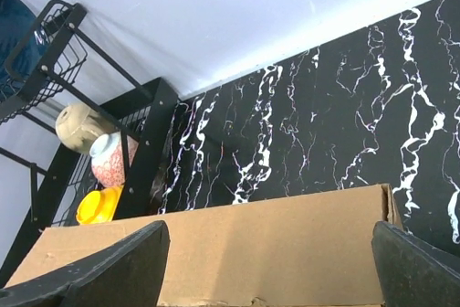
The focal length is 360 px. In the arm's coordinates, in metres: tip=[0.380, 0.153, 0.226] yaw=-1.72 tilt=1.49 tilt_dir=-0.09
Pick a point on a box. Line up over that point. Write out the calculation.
Box: pixel (265, 273)
Spot straight below the gripper: (316, 260)
Error right in the picture ≈ -0.028 m
Error up in the picture ≈ -0.002 m
Picture right, in the arm's axes = (cos(yaw), sin(yaw)) = (cos(-1.72), sin(-1.72)) = (-0.149, -0.989)
Picture up, in the arm's axes = (-sin(yaw), cos(yaw)) = (0.989, -0.149)
Move = error right × picture right + error up × picture up = -0.028 × (-0.149, -0.989) + (-0.002) × (0.989, -0.149) = (0.002, 0.028) m
Goal = tip + move = (0.380, 0.153) + (0.002, 0.028) = (0.382, 0.181) m
Distance to move = √(0.002² + 0.028²) = 0.028 m
Lined up already (within 0.02 m)? 0.028 ≥ 0.02, so no
